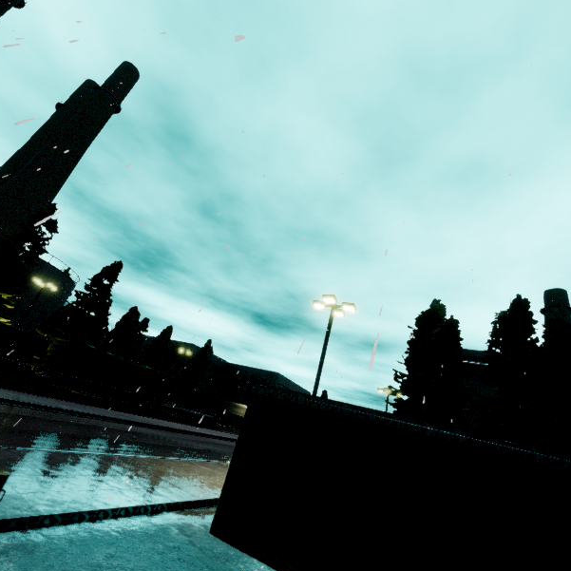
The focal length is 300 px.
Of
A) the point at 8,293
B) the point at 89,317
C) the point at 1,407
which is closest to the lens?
the point at 1,407

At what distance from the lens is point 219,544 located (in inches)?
303

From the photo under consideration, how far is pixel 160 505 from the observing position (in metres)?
8.84

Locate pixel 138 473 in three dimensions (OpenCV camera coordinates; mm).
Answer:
(-5376, 6955, 11225)

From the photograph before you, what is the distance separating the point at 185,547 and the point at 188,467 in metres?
8.37

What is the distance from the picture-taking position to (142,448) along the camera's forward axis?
57.3ft

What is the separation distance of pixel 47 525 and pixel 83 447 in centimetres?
903

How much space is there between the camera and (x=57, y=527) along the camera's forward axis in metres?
6.45

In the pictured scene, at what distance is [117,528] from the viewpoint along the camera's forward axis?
23.1ft

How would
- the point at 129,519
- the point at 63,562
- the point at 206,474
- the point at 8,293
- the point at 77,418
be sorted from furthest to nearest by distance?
the point at 8,293 > the point at 77,418 > the point at 206,474 > the point at 129,519 > the point at 63,562

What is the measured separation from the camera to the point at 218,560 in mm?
6897

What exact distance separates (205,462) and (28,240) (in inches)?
1353

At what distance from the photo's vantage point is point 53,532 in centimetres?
619

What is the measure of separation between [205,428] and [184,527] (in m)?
37.5

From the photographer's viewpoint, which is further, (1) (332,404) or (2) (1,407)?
(2) (1,407)

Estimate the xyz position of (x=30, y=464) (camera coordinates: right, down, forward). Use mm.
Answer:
(-7437, 5271, 9022)

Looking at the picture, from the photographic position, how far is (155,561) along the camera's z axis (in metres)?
6.14

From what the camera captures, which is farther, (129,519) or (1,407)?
(1,407)

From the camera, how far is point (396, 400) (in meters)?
23.6

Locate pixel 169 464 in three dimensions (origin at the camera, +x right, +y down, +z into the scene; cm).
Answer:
(-538, 841, 1426)

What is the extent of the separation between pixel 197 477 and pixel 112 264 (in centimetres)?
3731

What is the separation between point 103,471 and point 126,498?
96.5 inches

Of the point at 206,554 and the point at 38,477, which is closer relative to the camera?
the point at 206,554
